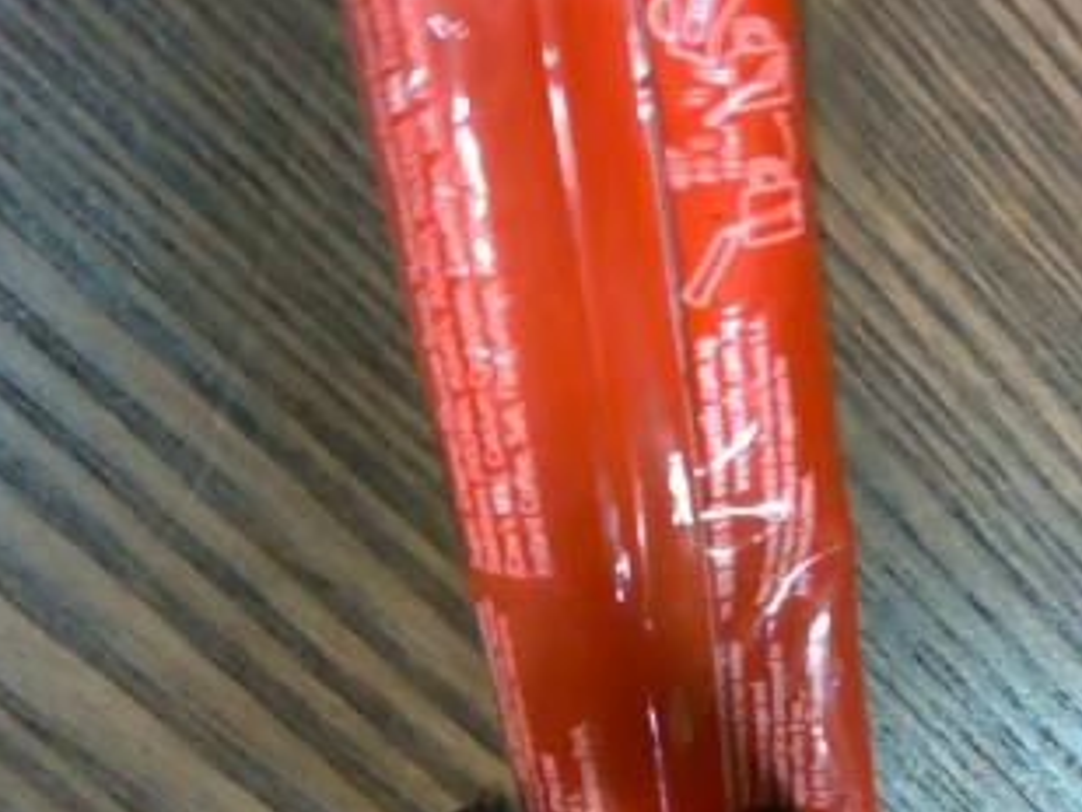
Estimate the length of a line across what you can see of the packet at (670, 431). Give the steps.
Actual size ≈ 2.8 cm
Opposite edges: (443, 454), (830, 416)
Size in the image = √((830 − 443)² + (454 − 416)²) = 389 px
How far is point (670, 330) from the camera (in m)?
0.077
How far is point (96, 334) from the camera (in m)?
0.085
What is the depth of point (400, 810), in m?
0.096
